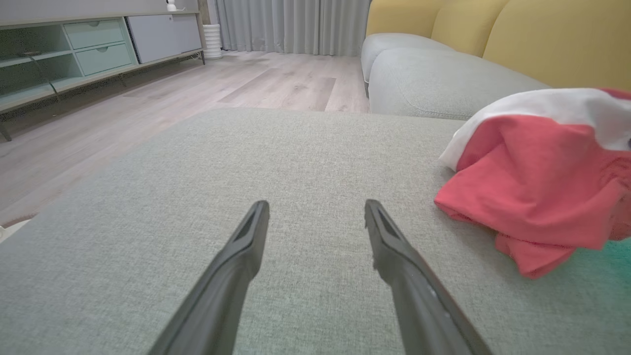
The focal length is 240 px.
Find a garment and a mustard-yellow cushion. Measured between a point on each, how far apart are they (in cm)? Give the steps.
Garment: at (538, 154), depth ≈ 14.4 cm
Mustard-yellow cushion: at (400, 16), depth ≈ 229.4 cm
Difference across the image ≈ 178.7 cm
Depth difference = 229.4 - 14.4 = 215.0 cm
Straight-line distance = sqrt(difference across the image^2 + depth difference^2) = sqrt(178.7^2 + 215.0^2) = 279.6 cm
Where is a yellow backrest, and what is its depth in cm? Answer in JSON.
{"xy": [559, 40], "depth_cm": 80.9}
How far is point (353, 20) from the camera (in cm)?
308.8
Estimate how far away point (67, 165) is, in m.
0.961
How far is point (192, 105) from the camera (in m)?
1.544
